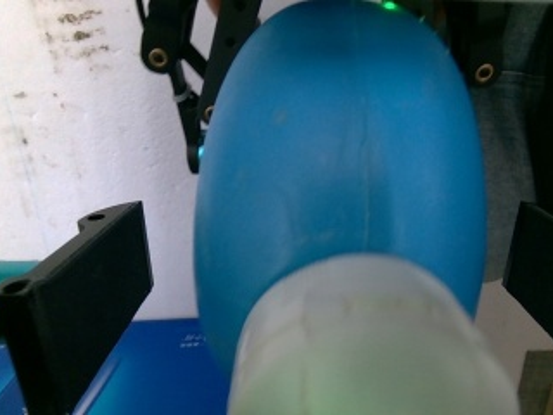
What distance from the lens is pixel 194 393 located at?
239 millimetres

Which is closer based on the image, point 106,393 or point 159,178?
point 106,393

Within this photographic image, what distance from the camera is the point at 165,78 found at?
0.265 metres

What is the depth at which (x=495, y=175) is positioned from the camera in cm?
34.7

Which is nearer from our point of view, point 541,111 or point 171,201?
point 171,201

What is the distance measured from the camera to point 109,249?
0.082 meters

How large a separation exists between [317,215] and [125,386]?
0.740 feet

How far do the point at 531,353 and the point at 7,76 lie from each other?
4.572 ft

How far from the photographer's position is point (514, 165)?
1.107 ft

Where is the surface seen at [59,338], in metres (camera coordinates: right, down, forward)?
(-0.037, 0.023, 0.066)

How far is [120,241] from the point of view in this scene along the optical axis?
87 mm

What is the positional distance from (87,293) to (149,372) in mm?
214

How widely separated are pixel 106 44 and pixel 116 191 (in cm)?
10.3

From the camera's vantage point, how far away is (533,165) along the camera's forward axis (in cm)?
33.0

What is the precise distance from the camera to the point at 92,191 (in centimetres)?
28.8

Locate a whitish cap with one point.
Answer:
[368,344]

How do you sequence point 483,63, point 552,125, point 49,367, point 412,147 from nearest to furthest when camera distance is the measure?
point 49,367 < point 412,147 < point 483,63 < point 552,125

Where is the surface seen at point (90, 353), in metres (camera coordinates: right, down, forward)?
(-0.037, 0.029, 0.075)
